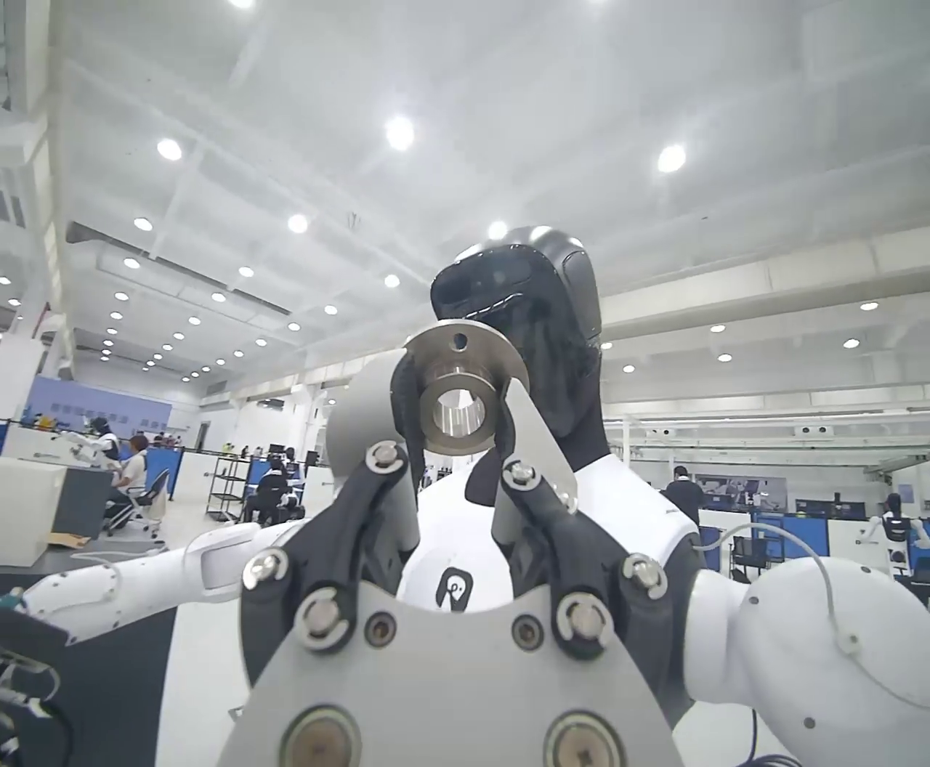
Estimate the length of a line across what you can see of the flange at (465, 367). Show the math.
Physical size ≈ 5.4 cm
Edge pixels: (454, 320), (486, 449)
Size in pixels = √((486 − 454)² + (449 − 320)²) = 133 px
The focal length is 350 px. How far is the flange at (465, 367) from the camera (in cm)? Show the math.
Depth = focal length × physical size ÷ size in pixels = 350 × 5.4 ÷ 133 = 14.2 cm
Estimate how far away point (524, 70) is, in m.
3.94
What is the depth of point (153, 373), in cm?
784.8
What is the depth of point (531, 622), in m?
0.06
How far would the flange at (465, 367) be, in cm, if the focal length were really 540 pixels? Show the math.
Depth = focal length × physical size ÷ size in pixels = 540 × 5.4 ÷ 133 = 21.9 cm
